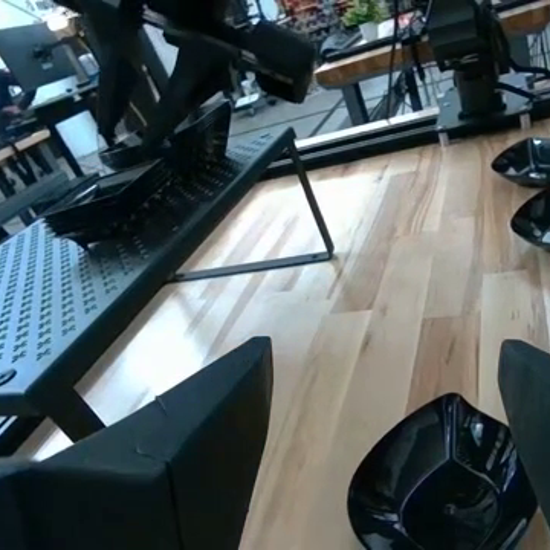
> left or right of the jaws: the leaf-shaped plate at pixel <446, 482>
right
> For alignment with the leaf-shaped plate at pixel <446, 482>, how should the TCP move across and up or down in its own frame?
right by 3.8 cm; down by 12.4 cm
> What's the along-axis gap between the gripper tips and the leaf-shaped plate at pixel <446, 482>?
roughly 10.1 cm
